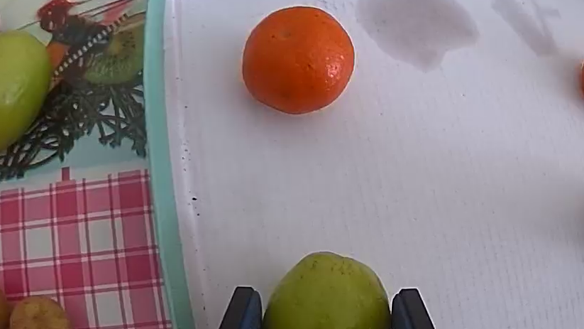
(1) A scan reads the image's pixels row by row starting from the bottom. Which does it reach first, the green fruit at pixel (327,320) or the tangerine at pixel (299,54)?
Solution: The green fruit
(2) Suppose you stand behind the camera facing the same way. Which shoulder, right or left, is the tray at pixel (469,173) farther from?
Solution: Left
